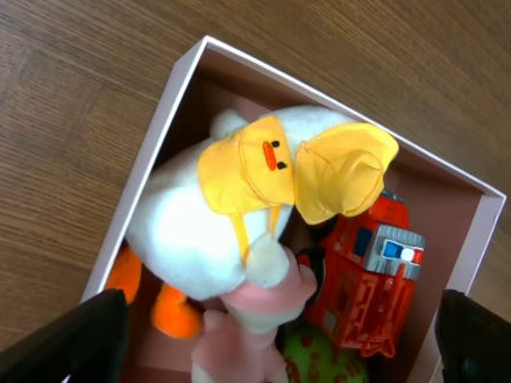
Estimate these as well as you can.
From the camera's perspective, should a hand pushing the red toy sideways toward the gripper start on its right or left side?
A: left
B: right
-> B
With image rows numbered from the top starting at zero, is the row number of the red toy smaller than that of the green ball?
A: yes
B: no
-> A
